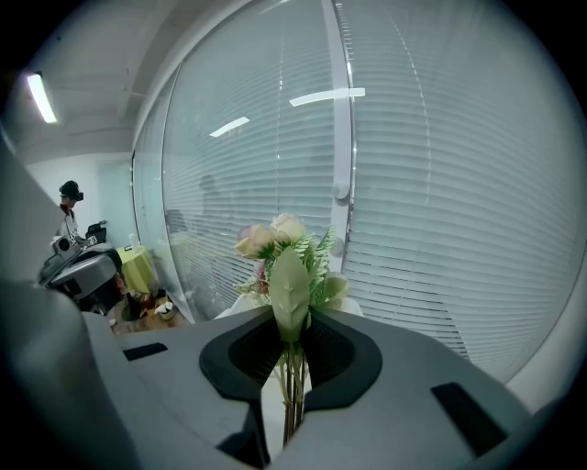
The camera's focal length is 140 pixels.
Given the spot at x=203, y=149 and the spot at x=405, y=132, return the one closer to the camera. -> From the camera's viewpoint, the closer of the spot at x=203, y=149 and the spot at x=405, y=132 is the spot at x=405, y=132.
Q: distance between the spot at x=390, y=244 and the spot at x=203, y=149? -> The spot at x=203, y=149 lies at a distance from the spot at x=390, y=244 of about 666 mm.
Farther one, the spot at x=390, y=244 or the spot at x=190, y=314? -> Of the pair the spot at x=390, y=244 and the spot at x=190, y=314, the one farther out is the spot at x=190, y=314.
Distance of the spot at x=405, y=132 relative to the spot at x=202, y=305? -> The distance of the spot at x=202, y=305 from the spot at x=405, y=132 is about 1183 mm.
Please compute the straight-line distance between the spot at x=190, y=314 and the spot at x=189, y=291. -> The distance separating the spot at x=190, y=314 and the spot at x=189, y=291 is roughly 362 mm.
